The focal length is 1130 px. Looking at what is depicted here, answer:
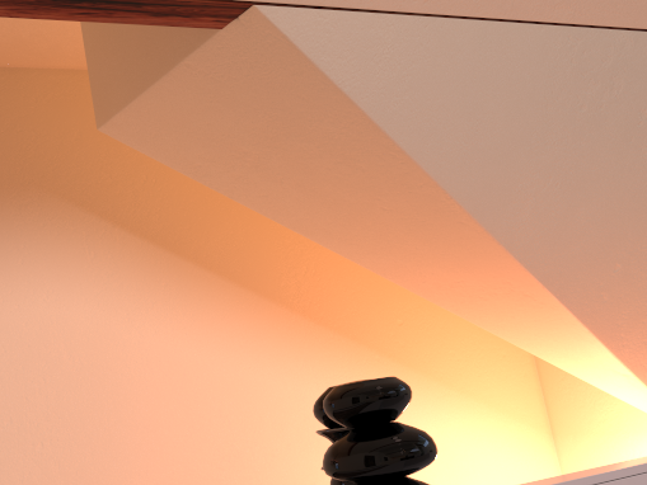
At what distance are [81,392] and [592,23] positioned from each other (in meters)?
1.64

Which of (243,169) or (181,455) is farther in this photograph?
(181,455)

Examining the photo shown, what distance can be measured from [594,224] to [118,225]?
133cm

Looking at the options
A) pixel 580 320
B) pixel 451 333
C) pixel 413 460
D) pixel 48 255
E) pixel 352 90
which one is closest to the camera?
pixel 413 460

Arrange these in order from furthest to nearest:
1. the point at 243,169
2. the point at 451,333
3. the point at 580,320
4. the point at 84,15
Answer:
the point at 451,333 → the point at 580,320 → the point at 243,169 → the point at 84,15

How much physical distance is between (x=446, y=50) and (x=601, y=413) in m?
1.81

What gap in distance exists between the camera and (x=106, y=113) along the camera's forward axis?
2610 mm

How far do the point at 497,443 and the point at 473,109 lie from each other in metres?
1.68

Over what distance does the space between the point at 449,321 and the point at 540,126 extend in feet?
4.45

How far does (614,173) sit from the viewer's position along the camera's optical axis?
2.72 m

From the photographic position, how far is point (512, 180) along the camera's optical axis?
100 inches

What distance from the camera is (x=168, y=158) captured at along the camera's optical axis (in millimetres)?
2692

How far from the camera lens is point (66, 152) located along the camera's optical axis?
3202mm

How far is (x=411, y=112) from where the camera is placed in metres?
2.31

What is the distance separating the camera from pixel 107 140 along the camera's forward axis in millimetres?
3281

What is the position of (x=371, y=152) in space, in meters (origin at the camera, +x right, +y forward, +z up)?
(0.10, 2.39, 0.19)

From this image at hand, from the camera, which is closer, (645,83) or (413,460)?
(413,460)

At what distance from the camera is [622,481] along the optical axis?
1916mm

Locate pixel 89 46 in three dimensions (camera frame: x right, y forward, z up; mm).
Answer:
(-561, 2675, 471)

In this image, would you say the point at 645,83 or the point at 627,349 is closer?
the point at 645,83

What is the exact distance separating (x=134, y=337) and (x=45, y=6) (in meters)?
1.46

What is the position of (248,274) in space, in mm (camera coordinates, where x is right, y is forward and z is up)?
(-228, 3413, -98)

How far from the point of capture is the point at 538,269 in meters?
2.72
